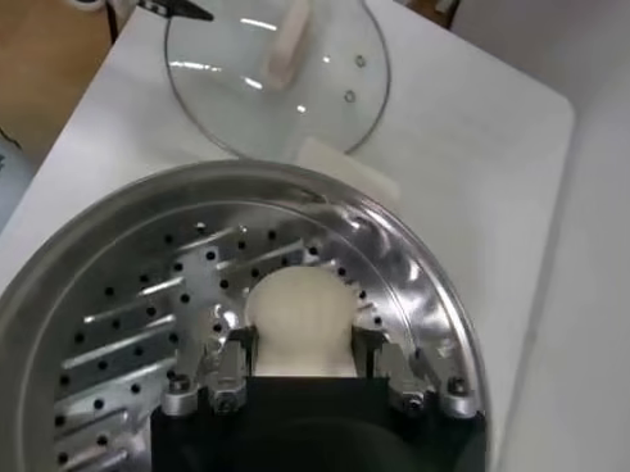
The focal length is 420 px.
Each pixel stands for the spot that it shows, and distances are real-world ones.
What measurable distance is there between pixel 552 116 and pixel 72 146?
63.5cm

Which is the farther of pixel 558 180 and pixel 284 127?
pixel 558 180

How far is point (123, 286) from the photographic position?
27.0 cm

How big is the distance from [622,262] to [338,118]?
0.358 meters

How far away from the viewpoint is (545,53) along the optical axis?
81.5cm

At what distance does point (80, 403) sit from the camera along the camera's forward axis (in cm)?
25.6

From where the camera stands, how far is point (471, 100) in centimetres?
58.9

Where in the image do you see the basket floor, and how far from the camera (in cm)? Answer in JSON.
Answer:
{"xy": [127, 335], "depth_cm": 27.0}

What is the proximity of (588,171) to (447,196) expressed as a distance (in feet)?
0.683

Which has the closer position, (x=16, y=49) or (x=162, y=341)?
(x=162, y=341)

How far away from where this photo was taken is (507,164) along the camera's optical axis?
58.4 centimetres

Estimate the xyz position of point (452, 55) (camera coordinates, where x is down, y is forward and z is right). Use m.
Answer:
(-0.249, 0.595, 0.189)

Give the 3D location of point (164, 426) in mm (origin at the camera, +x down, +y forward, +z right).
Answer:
(62, 132, -49)

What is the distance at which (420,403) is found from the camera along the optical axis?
14.6 cm

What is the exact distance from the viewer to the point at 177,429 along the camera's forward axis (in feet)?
0.429

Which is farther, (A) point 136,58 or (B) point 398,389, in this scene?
(A) point 136,58

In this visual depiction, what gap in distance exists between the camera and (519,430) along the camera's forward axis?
19.79 inches

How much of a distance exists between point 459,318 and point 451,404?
5.44 inches
